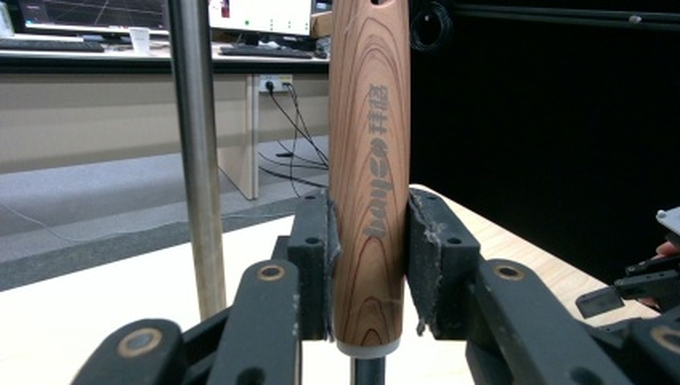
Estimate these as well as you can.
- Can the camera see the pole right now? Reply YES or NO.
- YES
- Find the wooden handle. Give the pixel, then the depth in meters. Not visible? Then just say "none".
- column 369, row 178, 0.09 meters
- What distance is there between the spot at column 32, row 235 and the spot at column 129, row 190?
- approximately 0.47 meters
